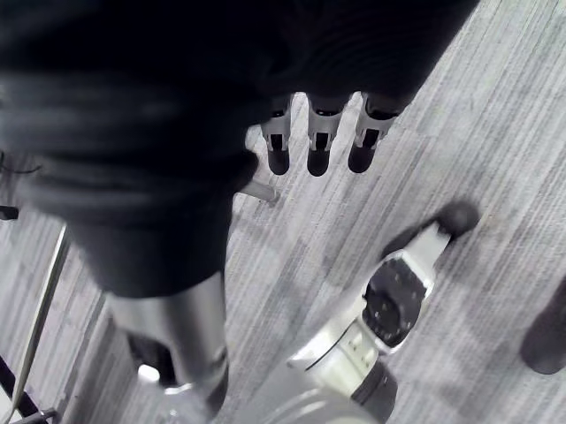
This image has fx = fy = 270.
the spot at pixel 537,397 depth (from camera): 45.6 cm
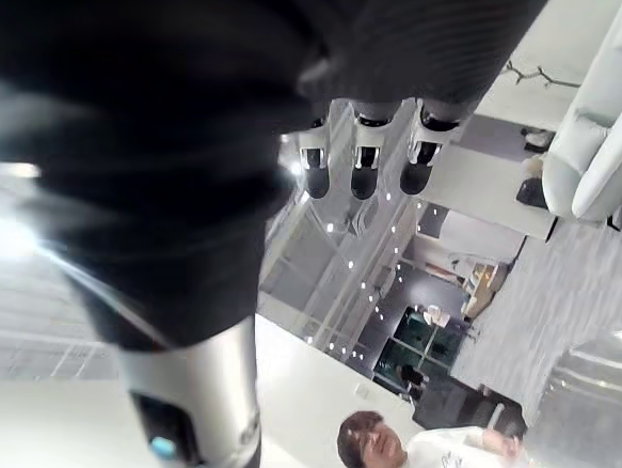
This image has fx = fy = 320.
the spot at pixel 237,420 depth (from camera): 7.7 cm
